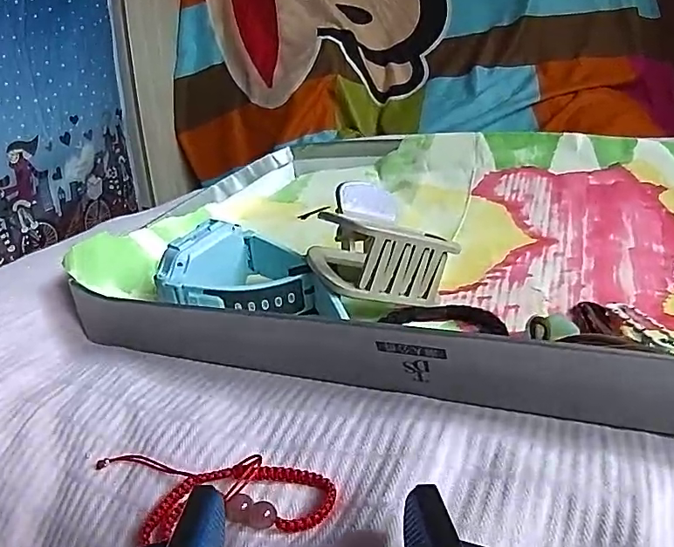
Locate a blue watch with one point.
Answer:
(235,278)

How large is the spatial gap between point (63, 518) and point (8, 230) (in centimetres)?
91.9

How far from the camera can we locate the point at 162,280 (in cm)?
23.1

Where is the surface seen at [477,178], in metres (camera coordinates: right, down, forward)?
(0.097, -0.068, 0.362)

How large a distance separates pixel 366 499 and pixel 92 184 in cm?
111.9

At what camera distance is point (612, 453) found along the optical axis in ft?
0.456

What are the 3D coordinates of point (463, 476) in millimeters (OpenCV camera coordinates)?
(36, 56, 141)

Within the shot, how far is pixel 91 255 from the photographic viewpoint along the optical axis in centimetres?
26.6

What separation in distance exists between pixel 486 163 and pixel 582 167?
0.224ft

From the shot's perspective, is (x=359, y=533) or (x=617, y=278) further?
(x=617, y=278)

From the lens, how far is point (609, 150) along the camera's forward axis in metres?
0.333

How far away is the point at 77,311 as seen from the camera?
0.816 feet

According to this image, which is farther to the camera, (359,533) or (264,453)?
(264,453)

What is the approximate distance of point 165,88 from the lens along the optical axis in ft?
4.453

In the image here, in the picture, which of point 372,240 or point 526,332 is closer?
point 526,332

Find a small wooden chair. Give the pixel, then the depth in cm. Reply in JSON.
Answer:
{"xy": [392, 261], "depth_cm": 21.5}

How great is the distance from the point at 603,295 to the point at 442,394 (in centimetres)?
10.7

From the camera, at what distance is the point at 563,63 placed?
3.852 ft

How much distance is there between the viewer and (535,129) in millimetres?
1110
